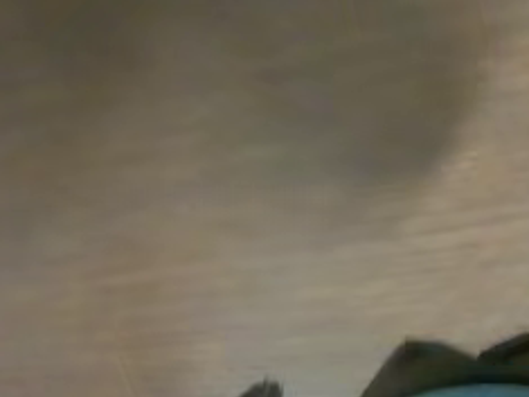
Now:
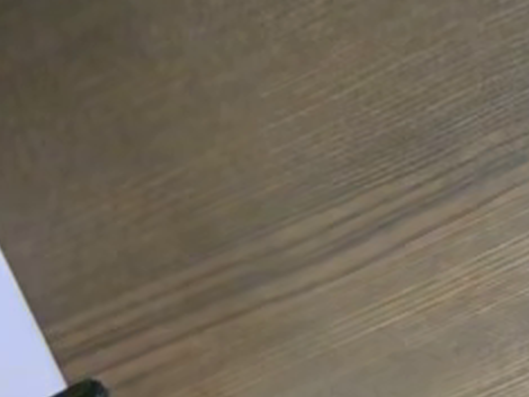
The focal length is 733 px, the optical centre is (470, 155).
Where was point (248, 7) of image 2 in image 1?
[330, 42]
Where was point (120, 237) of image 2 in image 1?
[45, 338]
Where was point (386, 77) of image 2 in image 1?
out of view
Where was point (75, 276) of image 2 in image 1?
out of view
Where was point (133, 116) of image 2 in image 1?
[107, 163]
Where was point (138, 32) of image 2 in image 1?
[144, 32]
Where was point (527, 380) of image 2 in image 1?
out of view
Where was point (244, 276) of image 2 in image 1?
out of view
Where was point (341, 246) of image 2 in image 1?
out of view
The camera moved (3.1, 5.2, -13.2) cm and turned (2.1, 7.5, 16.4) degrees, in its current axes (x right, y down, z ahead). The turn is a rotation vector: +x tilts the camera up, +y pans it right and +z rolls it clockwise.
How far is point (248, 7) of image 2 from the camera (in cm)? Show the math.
Same point in image 1: (330, 42)
Lens distortion: small
Without the rotation = (330, 42) rotated by (-2.1, -7.5, -16.4) degrees = (206, 125)
Disparity in y = 125 - 7 = 118 px
Pixels from centre = 125 - 155 = -30 px
Depth = (focal length * move down - pixels from centre * move ahead) / disparity = (733 * 5.2 - (-30) * (-13.2)) / 118 = (3811.6 - 396) / 118 = 3415.6 / 118 = 28.9 cm
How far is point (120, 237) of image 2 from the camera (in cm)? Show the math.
Same point in image 1: (45, 338)
Lens distortion: small
Without the rotation = (45, 338) rotated by (-2.1, -7.5, -16.4) degrees = (-17, 523)
Disparity in y = 523 - 237 = 286 px
Pixels from centre = 523 - 155 = 368 px
Depth = (focal length * move down - pixels from centre * move ahead) / disparity = (733 * 5.2 - 368 * (-13.2)) / 286 = (3811.6 - (-4857.6)) / 286 = 8669.2 / 286 = 30.3 cm
